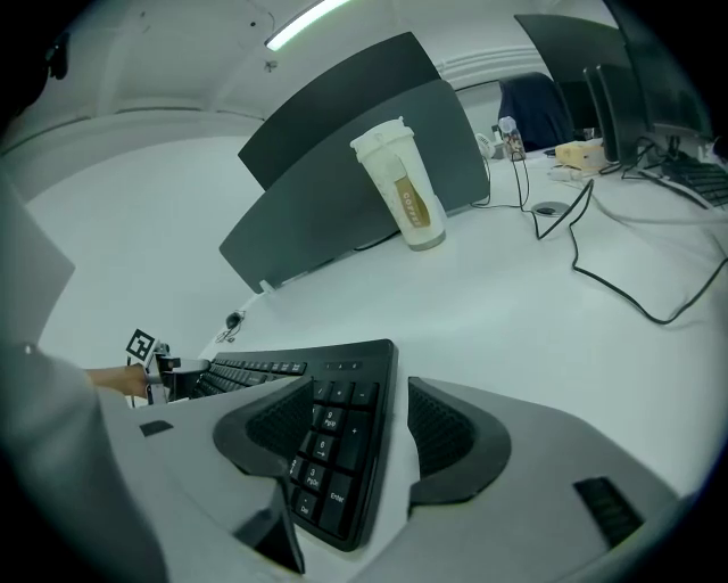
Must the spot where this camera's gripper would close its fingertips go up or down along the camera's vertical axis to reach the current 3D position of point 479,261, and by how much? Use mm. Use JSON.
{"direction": "up", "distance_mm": 89}

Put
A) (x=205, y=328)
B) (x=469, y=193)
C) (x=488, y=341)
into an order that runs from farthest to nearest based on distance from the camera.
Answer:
(x=205, y=328) > (x=469, y=193) > (x=488, y=341)

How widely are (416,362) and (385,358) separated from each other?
27 mm

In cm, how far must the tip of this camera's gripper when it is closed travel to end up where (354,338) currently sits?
8.6

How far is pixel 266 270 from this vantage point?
0.536m

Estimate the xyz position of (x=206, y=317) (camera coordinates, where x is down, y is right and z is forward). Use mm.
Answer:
(183, -1098, 970)

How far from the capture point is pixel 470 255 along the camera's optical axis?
0.198 m

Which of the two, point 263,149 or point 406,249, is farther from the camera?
point 263,149

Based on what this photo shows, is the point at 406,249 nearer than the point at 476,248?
No

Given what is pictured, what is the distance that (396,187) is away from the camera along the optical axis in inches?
8.29

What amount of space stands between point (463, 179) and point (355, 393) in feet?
1.249

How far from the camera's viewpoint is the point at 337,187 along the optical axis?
33.0 centimetres

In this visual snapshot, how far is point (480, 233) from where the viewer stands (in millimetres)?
222

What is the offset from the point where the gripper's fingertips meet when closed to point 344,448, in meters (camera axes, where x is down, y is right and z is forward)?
(0.042, -0.003, -0.024)

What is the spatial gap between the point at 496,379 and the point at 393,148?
0.858 ft

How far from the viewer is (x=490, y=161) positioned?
0.611 m

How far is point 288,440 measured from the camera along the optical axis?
0.239ft

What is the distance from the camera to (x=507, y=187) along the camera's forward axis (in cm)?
30.2

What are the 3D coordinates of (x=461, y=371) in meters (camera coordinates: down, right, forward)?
(0.058, 0.071, 0.106)

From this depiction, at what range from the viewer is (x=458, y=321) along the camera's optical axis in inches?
5.49

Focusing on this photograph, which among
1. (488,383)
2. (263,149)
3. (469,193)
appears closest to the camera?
(488,383)

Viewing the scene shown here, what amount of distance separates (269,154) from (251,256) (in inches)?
13.01

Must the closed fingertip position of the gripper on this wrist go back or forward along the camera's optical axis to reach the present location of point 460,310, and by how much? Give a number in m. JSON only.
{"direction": "forward", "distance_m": 0.041}

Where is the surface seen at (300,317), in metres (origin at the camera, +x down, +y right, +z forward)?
(0.048, -0.112, 0.306)

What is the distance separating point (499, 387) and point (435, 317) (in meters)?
0.085

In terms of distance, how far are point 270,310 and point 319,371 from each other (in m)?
0.370

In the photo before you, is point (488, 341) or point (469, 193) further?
point (469, 193)
